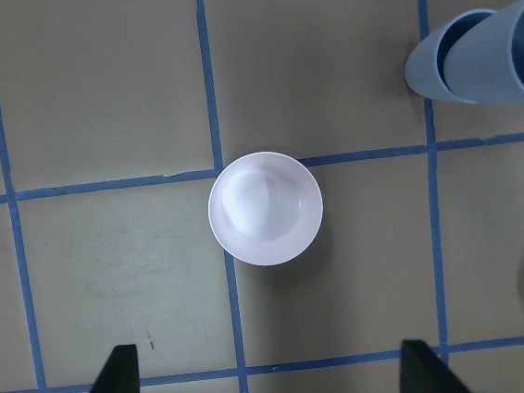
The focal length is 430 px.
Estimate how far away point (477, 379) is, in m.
0.510
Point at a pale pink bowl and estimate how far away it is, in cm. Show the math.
Pixel: (265, 208)
Endpoints: (208, 208), (323, 208)
Size in pixels = 323 - 208 = 115 px
Real size ~ 12.1 cm
Depth = focal length * real size / size in pixels = 430 * 12.1 / 115 = 45.2 cm
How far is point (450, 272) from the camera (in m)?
0.497
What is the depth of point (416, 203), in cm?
49.0
